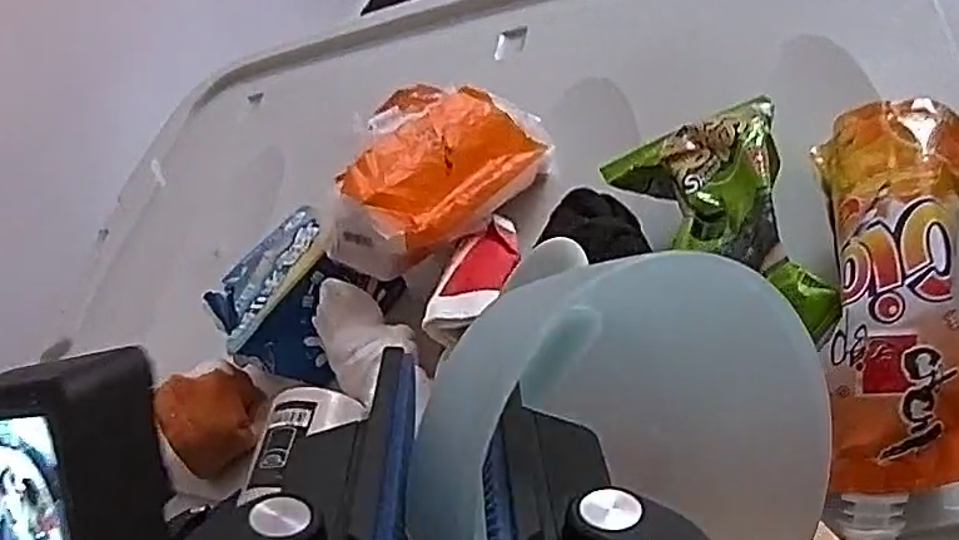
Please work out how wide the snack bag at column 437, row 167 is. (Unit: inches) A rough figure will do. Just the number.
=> 3
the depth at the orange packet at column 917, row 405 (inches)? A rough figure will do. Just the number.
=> 7
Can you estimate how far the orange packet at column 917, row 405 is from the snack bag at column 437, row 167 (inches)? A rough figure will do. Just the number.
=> 9
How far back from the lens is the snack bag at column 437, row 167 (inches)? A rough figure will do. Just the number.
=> 13
